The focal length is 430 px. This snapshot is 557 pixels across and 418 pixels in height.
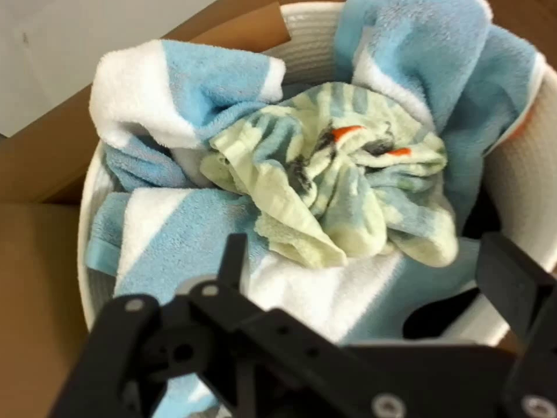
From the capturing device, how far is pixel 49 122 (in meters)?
0.47

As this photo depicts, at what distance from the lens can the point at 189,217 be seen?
0.33 m

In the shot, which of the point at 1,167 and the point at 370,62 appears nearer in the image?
the point at 370,62

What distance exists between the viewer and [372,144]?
1.187 feet

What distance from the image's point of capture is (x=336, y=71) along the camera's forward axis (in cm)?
42.8

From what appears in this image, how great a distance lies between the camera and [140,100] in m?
0.31

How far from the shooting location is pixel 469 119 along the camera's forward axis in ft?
1.28

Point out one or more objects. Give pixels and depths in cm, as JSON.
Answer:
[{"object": "smaller towel", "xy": [333, 177], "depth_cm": 32.4}]

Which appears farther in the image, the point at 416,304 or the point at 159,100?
the point at 416,304

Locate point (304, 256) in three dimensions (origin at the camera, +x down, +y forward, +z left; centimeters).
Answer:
(3.6, 32.3, -2.0)

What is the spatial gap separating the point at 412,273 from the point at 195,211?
0.627 feet

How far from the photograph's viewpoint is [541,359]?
80 mm

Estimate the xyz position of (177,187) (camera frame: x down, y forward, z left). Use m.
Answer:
(-0.019, 0.380, 0.089)

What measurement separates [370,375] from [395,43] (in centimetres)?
33.7

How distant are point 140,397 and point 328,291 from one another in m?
0.25

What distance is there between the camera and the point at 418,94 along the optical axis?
1.263ft

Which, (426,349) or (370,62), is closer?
(426,349)

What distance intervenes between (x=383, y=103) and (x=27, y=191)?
37.7cm
